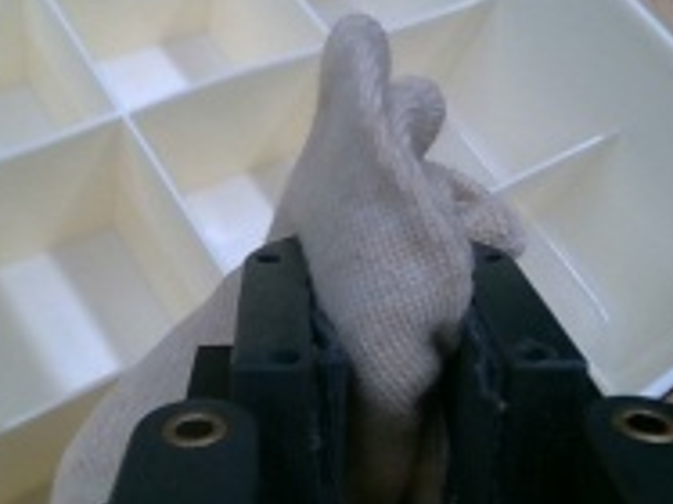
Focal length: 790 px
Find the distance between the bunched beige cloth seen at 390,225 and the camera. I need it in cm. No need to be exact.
9
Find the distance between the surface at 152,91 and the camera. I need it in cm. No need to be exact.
25
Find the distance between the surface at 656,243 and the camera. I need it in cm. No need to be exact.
23
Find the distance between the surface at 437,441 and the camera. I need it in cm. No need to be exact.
9
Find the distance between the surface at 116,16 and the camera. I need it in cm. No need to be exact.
24
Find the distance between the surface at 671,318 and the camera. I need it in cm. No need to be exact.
23
